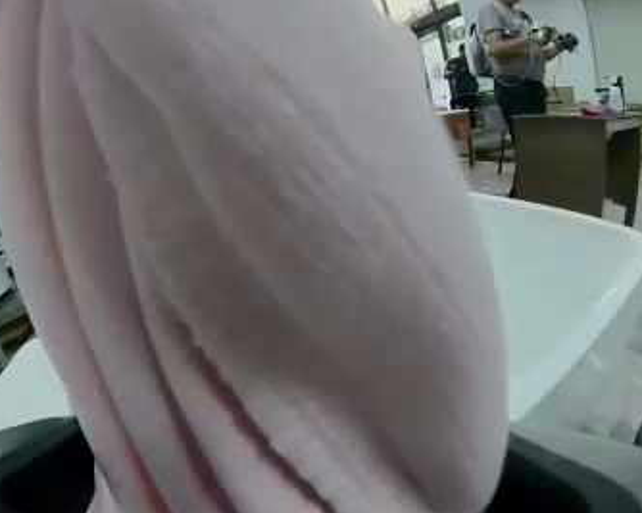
From where this photo was taken, how far away is the spot at (506, 298) (inches)? 29.8 inches
Depth of the spot at (514, 389) from the viewer (inches)? 26.6 inches
How much distance separates the camera from the spot at (514, 279) (inches)? 29.1 inches
What's the range from the camera to the spot at (527, 308) (inches)? 27.4 inches
how far between the spot at (506, 298) and the spot at (527, 308)
Answer in inches. 2.7 inches
